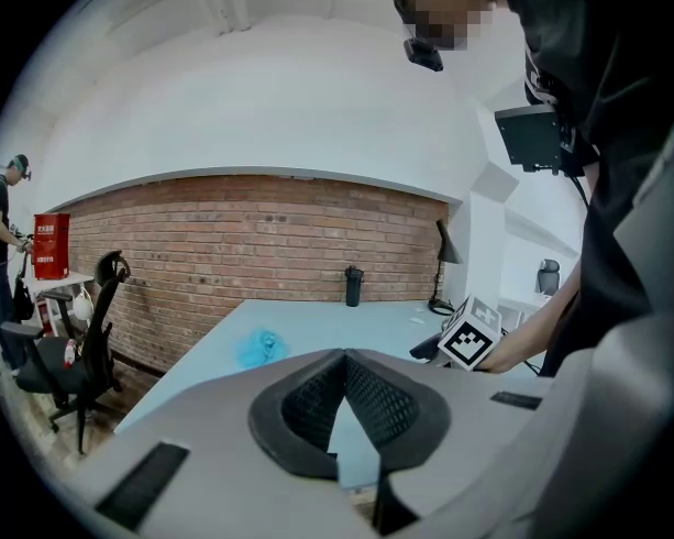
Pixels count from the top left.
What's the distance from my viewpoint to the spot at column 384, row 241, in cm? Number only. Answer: 93.5
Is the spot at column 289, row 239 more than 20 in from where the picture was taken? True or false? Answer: True
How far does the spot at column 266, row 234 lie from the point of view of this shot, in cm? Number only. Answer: 82.5
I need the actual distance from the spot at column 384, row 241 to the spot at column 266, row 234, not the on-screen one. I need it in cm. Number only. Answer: 65.4
